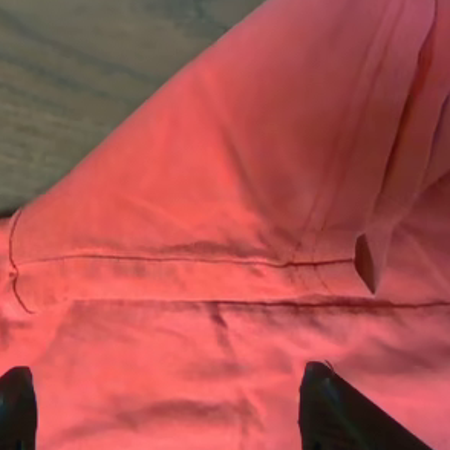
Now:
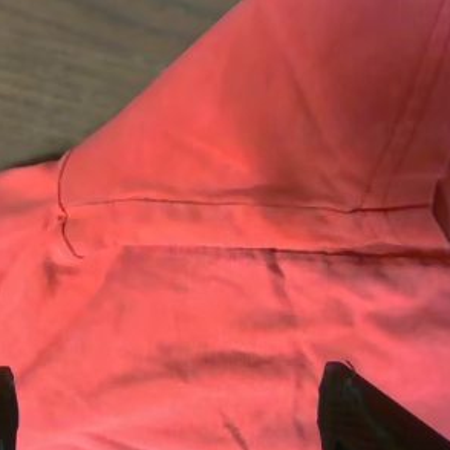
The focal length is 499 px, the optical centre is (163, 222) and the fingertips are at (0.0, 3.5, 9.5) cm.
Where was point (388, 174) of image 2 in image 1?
[316, 230]
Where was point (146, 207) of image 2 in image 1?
[94, 263]
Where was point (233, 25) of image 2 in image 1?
[174, 91]
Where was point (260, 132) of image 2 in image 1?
[200, 192]
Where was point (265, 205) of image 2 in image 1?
[205, 261]
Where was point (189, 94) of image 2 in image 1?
[133, 155]
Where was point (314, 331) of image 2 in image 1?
[257, 378]
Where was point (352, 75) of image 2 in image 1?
[282, 140]
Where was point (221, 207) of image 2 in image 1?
[165, 262]
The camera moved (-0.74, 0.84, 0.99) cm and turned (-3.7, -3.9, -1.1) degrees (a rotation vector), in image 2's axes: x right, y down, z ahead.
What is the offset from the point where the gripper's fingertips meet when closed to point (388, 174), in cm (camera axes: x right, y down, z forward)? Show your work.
In image 1: (316, 230)
Lens distortion: small
With the camera's turn undone = (316, 230) rotated by (3.7, 3.9, 1.1) degrees = (354, 201)
Parallax in x = 354 - 388 = -34 px
Pixels from centre = 354 - 163 = 191 px
Depth = (focal length * move right - pixels from centre * move ahead) / parallax = (499 * (-0.74) - 191 * 0.99) / (-34) = (-369.26 - 189.09) / (-34) = -558.35 / (-34) = 16.4 cm
Right of the camera = (x - centre x) * depth / focal length = (388 - 163) * 16.4 / 499 = 7.4 cm
Down from the camera = (y - centre y) * depth / focal length = (174 - 222) * 16.4 / 499 = -1.6 cm
Offset = (right, down, depth) - fingertips = (7.4, -1.6, 16.4) - (0.0, 3.5, 9.5) = (7.4, -5.1, 6.9) cm
Is that point where the fingertips would close? no
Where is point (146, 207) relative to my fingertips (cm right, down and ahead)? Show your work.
In image 1: (94, 263)
Lens distortion: small
With the camera's turn undone = (94, 263) rotated by (3.7, 3.9, 1.1) degrees = (128, 230)
Parallax in y = 230 - 207 = 23 px
Pixels from centre = 230 - 222 = 8 px
Depth = (focal length * move down - pixels from centre * move ahead) / parallax = (499 * 0.84 - 8 * 0.99) / 23 = (419.16 - 7.92) / 23 = 411.24 / 23 = 17.9 cm
Right of the camera = (x - centre x) * depth / focal length = (146 - 163) * 17.9 / 499 = -0.6 cm
Down from the camera = (y - centre y) * depth / focal length = (207 - 222) * 17.9 / 499 = -0.5 cm
Offset = (right, down, depth) - fingertips = (-0.6, -0.5, 17.9) - (0.0, 3.5, 9.5) = (-0.6, -4.0, 8.4) cm
Is that point where the fingertips would close? no
